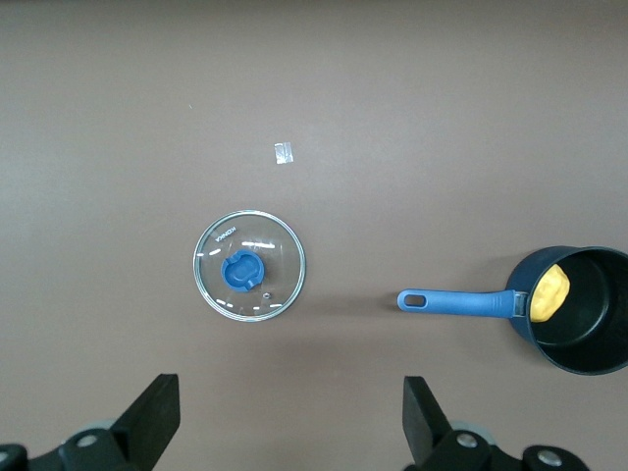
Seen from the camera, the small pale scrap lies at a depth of 57.7 cm.
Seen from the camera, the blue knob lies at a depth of 55.8 cm.
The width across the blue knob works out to 6.1 cm.
